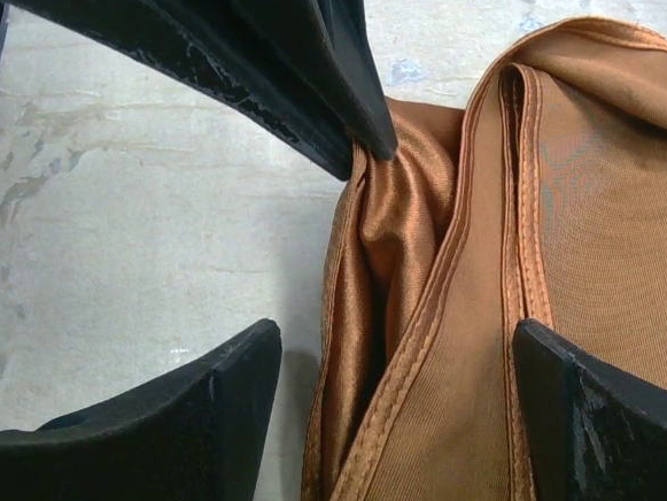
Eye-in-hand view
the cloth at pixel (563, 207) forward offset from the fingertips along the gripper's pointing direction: 4 centimetres
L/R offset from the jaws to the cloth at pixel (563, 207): right: 6 centimetres
